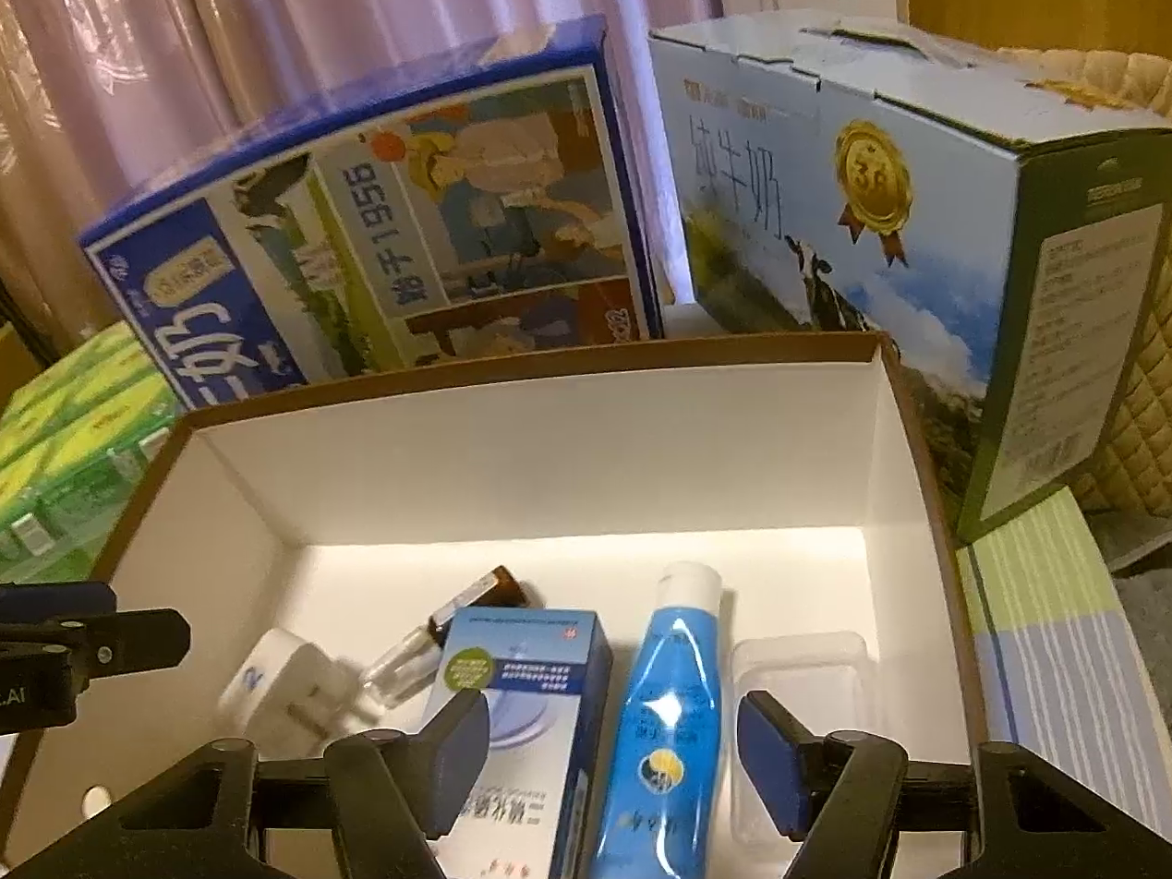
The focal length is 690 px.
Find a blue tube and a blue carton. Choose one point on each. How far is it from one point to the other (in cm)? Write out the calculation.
Blue tube: pixel (669, 740), depth ≈ 26.5 cm
Blue carton: pixel (442, 206), depth ≈ 26.5 cm
Offset across the image ≈ 24.1 cm
Depth offset = 26.5 − 26.5 = 0.0 cm
Total distance = √(offset across the image² + depth offset²) = √(24.1² + 0.0²) = 24.1 cm
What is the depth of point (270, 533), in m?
0.382
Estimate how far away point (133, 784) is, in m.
0.255
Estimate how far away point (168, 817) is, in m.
0.069
